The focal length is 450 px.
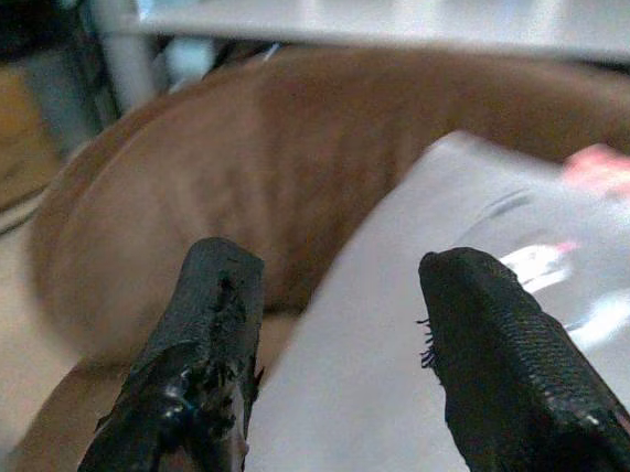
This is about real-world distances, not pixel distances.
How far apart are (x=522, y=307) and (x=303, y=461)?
0.863 ft

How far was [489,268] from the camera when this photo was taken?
3.22 inches

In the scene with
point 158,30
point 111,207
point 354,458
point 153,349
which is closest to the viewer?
point 153,349

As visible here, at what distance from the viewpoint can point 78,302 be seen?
0.54m

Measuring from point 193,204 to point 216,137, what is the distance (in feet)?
0.30

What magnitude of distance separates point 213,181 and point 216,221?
0.05m

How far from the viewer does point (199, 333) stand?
0.213 feet

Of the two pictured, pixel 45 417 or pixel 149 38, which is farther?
pixel 149 38

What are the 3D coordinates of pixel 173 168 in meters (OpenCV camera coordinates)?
(-0.178, -0.086, 0.565)

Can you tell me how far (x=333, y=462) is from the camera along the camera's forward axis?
0.28 metres

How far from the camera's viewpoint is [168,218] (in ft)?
1.87

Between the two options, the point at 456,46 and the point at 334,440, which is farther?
the point at 456,46

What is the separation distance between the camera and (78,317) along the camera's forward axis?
54.6cm

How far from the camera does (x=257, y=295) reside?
8.6 cm

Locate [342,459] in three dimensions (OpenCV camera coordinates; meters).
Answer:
(0.017, 0.137, 0.282)

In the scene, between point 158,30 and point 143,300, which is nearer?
point 143,300

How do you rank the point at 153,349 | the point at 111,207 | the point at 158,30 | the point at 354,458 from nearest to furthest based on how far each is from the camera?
1. the point at 153,349
2. the point at 354,458
3. the point at 111,207
4. the point at 158,30

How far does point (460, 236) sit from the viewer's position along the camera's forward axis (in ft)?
0.97

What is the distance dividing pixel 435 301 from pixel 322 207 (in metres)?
0.50

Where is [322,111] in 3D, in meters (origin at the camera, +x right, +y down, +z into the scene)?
(0.010, -0.159, 0.575)

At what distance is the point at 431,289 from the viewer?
0.330 ft

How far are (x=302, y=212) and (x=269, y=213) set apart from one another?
45mm
